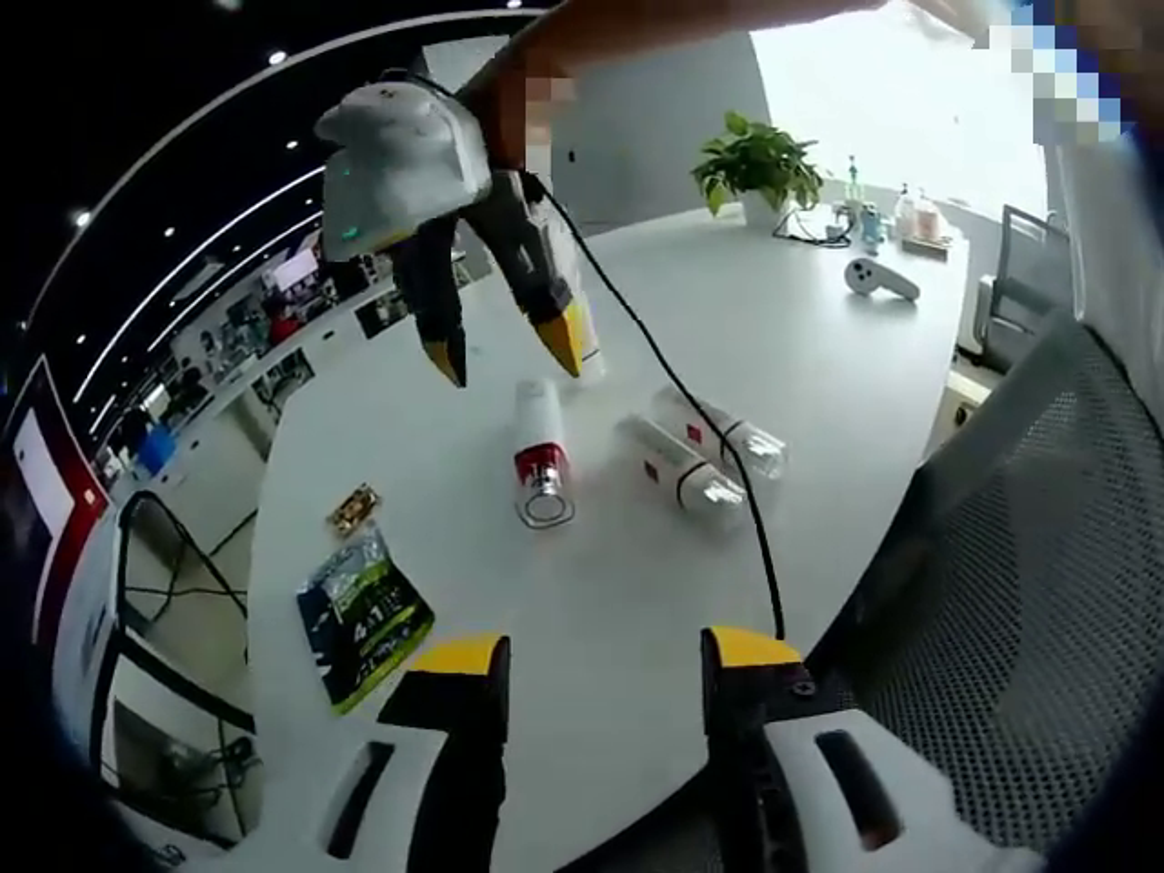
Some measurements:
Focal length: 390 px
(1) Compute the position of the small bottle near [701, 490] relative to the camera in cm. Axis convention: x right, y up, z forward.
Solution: (6.5, -2.0, 24.0)
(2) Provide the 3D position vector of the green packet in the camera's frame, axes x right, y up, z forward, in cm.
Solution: (-18.0, -12.2, 23.9)
